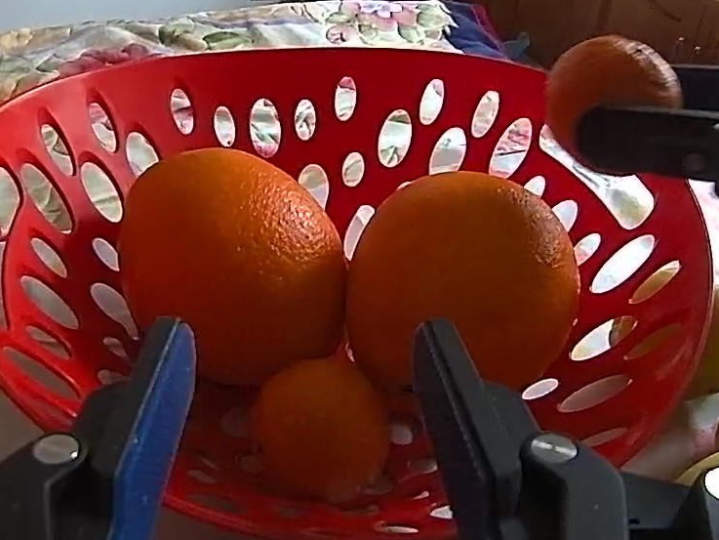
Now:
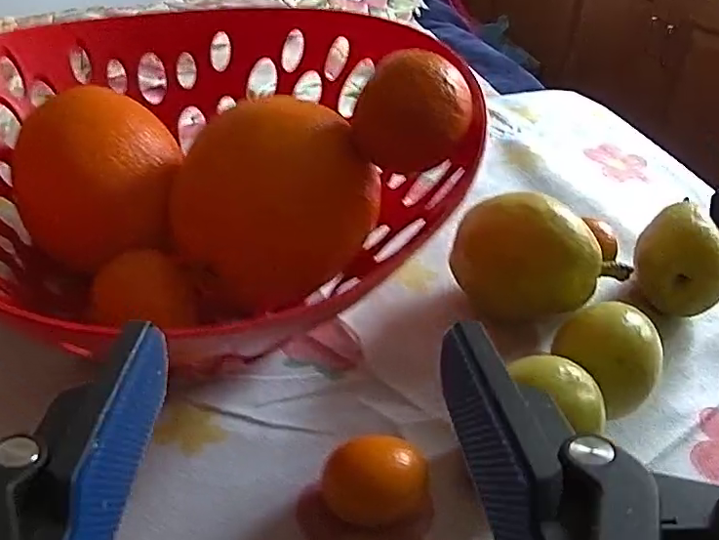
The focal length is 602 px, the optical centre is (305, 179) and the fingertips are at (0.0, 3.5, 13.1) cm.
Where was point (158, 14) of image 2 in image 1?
[267, 52]
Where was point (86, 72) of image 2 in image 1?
[189, 121]
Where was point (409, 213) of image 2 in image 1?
[610, 307]
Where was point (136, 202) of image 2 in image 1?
[301, 300]
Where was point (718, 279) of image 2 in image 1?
out of view
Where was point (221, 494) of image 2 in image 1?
out of view
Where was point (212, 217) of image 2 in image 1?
[401, 320]
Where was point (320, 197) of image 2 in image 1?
[525, 294]
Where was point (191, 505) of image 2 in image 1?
out of view
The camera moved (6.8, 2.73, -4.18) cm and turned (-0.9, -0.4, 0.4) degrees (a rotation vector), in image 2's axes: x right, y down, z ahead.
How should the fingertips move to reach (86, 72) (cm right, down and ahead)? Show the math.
Same point in image 1: (189, 121)
Lens distortion: too large to triangulate
Depth by eye: about 31.5 cm
Right of the camera: about -12.2 cm
Down from the camera: about -5.9 cm
From the fingertips = (right, down, depth) - fingertips = (-12.2, -5.9, 31.5) - (0.0, 3.5, 13.1) = (-12.2, -9.4, 18.4) cm
Between the fingers? no
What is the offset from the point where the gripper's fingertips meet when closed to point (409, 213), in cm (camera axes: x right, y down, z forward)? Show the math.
Same point in image 1: (610, 307)
Lens distortion: too large to triangulate
Depth by eye: about 22.7 cm
Right of the camera = (x - centre x) * depth / focal length = (409 - 305) * 22.7 / 602 = 3.9 cm
Down from the camera = (y - centre y) * depth / focal length = (213 - 179) * 22.7 / 602 = 1.3 cm
From the fingertips = (right, down, depth) - fingertips = (3.9, 1.3, 22.7) - (0.0, 3.5, 13.1) = (3.9, -2.2, 9.6) cm
Between the fingers? no
